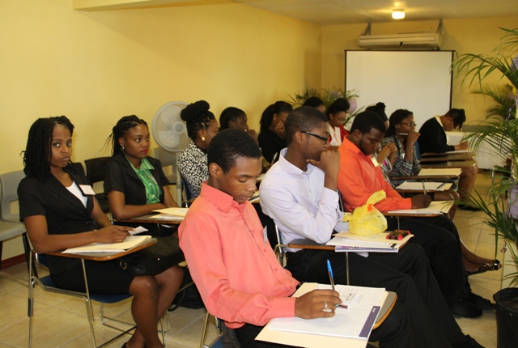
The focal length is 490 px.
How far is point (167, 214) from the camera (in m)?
3.014
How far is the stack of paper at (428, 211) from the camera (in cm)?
297.9
